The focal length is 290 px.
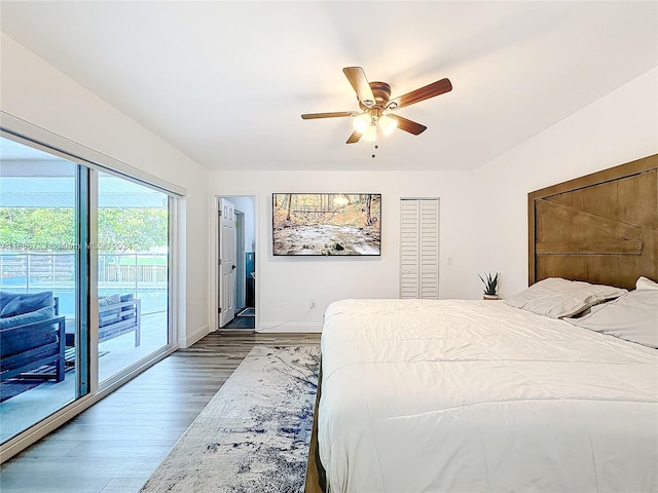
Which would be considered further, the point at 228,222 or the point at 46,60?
the point at 228,222

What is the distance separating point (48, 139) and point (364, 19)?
2116 mm

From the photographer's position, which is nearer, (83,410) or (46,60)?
(46,60)

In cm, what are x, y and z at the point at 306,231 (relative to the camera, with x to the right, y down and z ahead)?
(-32, -22, 426)

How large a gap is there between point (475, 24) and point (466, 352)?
1681 mm

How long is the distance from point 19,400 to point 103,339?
0.68 metres

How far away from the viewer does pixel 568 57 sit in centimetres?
178

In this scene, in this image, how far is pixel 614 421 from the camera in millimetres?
919

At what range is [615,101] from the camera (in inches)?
85.8

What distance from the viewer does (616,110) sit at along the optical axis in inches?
85.7

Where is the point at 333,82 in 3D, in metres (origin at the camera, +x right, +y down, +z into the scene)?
(0.03, -1.15, 2.04)

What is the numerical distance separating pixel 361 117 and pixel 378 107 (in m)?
0.14

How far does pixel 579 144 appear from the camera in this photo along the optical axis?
2.50 metres

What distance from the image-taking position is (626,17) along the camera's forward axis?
149 cm

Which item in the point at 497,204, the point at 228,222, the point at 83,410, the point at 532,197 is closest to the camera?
the point at 83,410

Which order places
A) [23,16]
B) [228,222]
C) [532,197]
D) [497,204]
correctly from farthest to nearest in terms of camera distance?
[228,222], [497,204], [532,197], [23,16]

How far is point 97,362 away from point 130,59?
91.1 inches

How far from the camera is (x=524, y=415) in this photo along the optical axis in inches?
37.0

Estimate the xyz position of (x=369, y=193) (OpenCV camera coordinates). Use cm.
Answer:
(60, -79, 432)

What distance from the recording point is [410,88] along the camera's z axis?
212 cm

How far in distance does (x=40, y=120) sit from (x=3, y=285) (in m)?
1.06

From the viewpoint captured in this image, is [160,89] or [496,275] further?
[496,275]

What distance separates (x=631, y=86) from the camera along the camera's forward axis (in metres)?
2.06
